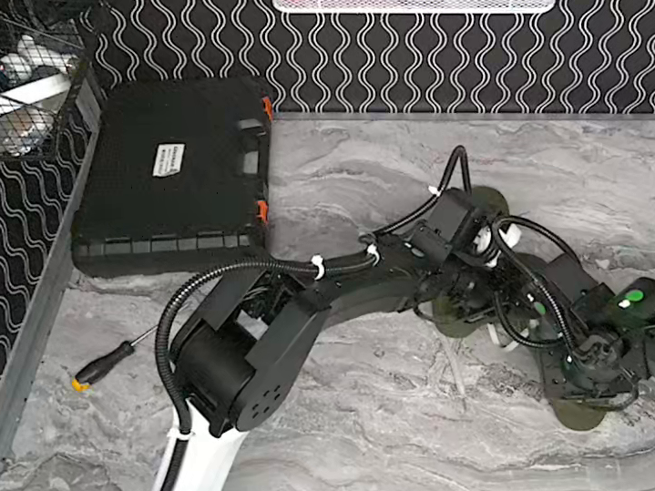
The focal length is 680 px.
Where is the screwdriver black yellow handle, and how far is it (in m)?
(82, 383), 0.905 m
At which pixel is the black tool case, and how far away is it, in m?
(179, 175), 1.059 m
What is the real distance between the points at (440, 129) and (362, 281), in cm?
62.1
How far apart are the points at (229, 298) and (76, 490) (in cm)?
46.2
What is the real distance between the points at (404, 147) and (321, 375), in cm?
43.8
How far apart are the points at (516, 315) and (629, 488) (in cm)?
25.2
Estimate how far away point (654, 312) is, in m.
0.611
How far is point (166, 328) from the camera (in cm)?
52.0
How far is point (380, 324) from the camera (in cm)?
97.4
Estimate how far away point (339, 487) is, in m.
0.838
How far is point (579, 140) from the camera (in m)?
1.202
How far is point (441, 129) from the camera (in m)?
1.219
